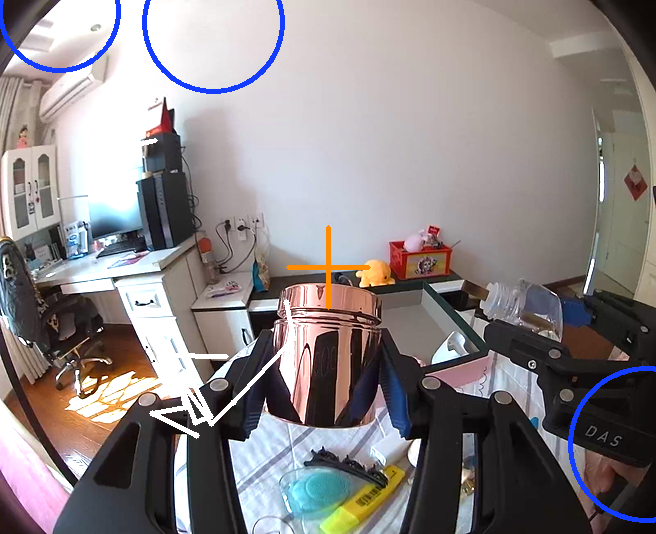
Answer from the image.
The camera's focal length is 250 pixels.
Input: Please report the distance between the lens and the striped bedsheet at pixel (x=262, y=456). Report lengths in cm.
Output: 22.6
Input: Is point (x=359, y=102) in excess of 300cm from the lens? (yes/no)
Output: No.
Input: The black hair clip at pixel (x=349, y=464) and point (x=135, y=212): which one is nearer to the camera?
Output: black hair clip at pixel (x=349, y=464)
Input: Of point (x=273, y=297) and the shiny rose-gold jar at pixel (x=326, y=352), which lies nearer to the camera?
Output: shiny rose-gold jar at pixel (x=326, y=352)
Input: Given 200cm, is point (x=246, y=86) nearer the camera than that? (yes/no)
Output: Yes.
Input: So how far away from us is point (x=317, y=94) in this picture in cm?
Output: 119.5
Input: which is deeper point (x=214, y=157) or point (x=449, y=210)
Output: point (x=449, y=210)
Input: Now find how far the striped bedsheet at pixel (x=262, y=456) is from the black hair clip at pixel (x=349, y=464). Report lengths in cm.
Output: 9.9
